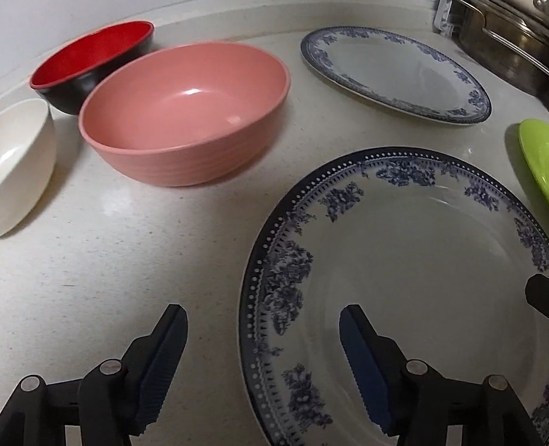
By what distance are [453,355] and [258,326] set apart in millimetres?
100

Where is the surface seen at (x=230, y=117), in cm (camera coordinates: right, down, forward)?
(-3.0, -7.3, 19.2)

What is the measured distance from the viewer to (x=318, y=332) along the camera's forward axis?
126 mm

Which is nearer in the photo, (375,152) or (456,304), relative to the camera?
(456,304)

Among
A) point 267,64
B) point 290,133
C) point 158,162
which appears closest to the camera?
point 158,162

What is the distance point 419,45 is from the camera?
311 mm

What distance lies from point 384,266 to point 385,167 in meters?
0.063

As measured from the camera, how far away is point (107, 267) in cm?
14.5

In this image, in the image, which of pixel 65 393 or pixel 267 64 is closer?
pixel 65 393

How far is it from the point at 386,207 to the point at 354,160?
0.034 m

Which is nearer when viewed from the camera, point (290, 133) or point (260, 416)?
point (260, 416)

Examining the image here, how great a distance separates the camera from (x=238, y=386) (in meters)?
0.114

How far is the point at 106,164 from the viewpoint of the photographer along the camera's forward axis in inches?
7.47

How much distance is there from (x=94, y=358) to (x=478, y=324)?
0.202 metres

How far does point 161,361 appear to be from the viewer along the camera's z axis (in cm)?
8.0

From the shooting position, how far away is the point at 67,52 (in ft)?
0.673

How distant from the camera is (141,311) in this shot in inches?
5.19

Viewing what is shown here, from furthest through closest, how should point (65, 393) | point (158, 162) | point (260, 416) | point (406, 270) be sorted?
point (406, 270)
point (158, 162)
point (260, 416)
point (65, 393)

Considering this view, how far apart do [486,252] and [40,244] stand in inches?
11.39

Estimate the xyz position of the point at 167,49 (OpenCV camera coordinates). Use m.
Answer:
(-0.078, -0.131, 0.184)

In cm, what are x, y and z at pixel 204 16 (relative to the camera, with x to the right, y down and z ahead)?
(-7.7, -23.5, 27.0)

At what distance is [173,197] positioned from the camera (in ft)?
0.565

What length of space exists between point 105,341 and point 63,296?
0.136ft
